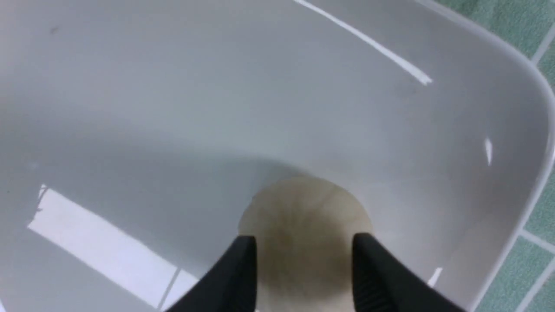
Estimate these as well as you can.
(1) How far off is the spot at pixel (191, 179) from whoever took this picture? Answer in a sentence.
Solution: I'd say 17.4 centimeters.
(2) what is the distance from camera to the spot at pixel (74, 195) minus the distance to the spot at pixel (422, 190)
Tell me briefly.
Solution: Close to 2.7 centimeters.
(3) Guess how far the spot at pixel (169, 24) is from the lens. Tell me briefly.
Solution: 16.9 centimeters, roughly.
